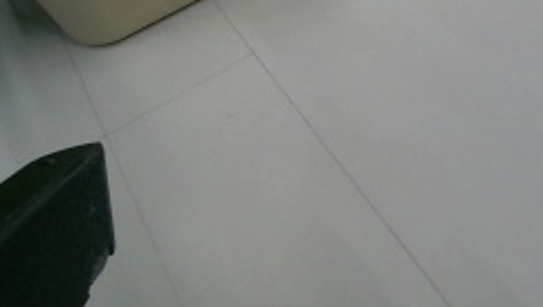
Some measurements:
What depth does the camera see the point at (445, 258) at, in cm? Roughly is fine.
=> 20
Is the point at (492, 173) in front of the point at (149, 88), as seen from the camera? Reply YES or NO.
=> YES
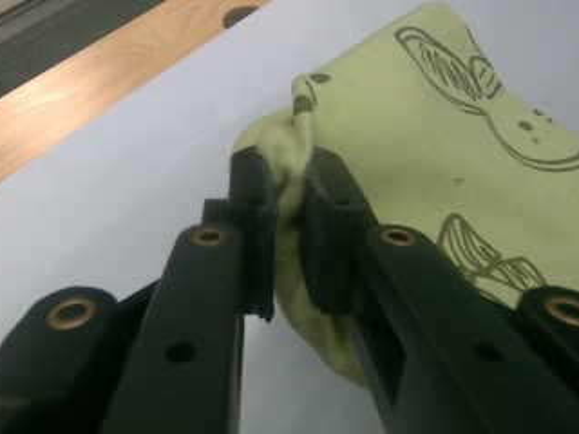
What depth does the camera see the point at (91, 237) at, in cm? Roughly is fine.
=> 24
Is the point at (375, 292) in front of the point at (118, 199), as seen from the camera? Reply YES or NO.
=> YES
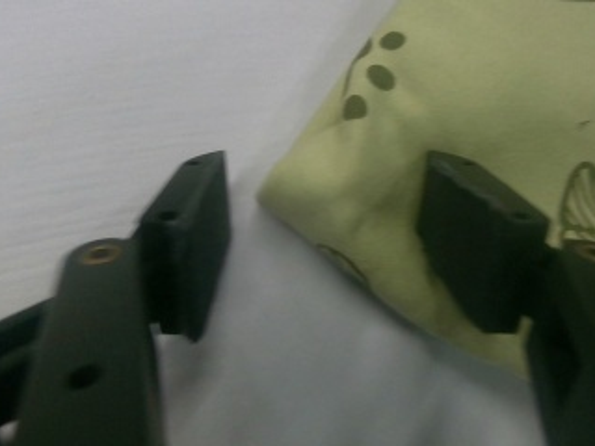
What depth does the camera see the point at (220, 322) at, in cm? Roughly is fine.
=> 10
Is the point at (488, 97) in front of the point at (73, 298), as seen from the camera? Reply YES or NO.
=> NO
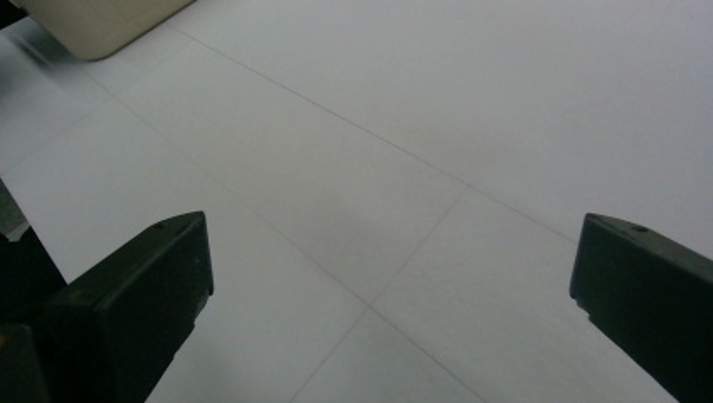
What depth does the camera see the point at (216, 308) at, in cm? Roughly is fine.
=> 20
